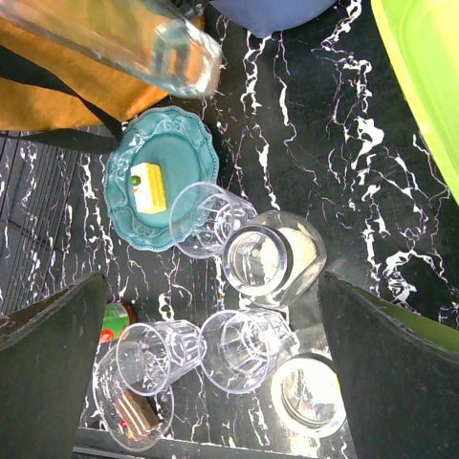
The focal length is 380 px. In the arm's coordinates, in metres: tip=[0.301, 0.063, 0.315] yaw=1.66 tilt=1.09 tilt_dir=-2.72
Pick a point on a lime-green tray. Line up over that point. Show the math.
Lime-green tray: pixel (453, 50)
Where the gripper would land: (363, 279)
Offset right in the image ≈ 0.100 m
Offset up in the image ≈ 0.225 m
Image right, in the arm's axes = (cos(yaw), sin(yaw)) = (cos(1.66), sin(1.66)) = (-0.089, 0.996)
Image up, in the arm's axes = (-sin(yaw), cos(yaw)) = (-0.996, -0.089)
Move = offset right × image right + offset up × image up = 0.100 × (-0.089, 0.996) + 0.225 × (-0.996, -0.089) = (-0.233, 0.080) m
New position = tip + move = (0.301, 0.063) + (-0.233, 0.080) = (0.068, 0.143) m
Distance to move = √((-0.233)² + 0.080²) = 0.246 m
Lined up before moving (within 0.02 m)? 0.246 ≥ 0.02, so no
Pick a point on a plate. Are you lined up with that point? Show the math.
Plate: pixel (168, 138)
Where the gripper would land: (363, 279)
Offset right in the image ≈ -0.250 m
Offset up in the image ≈ 0.204 m
Image right, in the arm's axes = (cos(yaw), sin(yaw)) = (cos(1.66), sin(1.66)) = (-0.089, 0.996)
Image up, in the arm's axes = (-sin(yaw), cos(yaw)) = (-0.996, -0.089)
Move = offset right × image right + offset up × image up = -0.250 × (-0.089, 0.996) + 0.204 × (-0.996, -0.089) = (-0.181, -0.267) m
New position = tip + move = (0.301, 0.063) + (-0.181, -0.267) = (0.120, -0.204) m
Distance to move = √((-0.181)² + (-0.267)²) = 0.323 m
Lined up (within 0.02 m)? 0.323 ≥ 0.02, so no
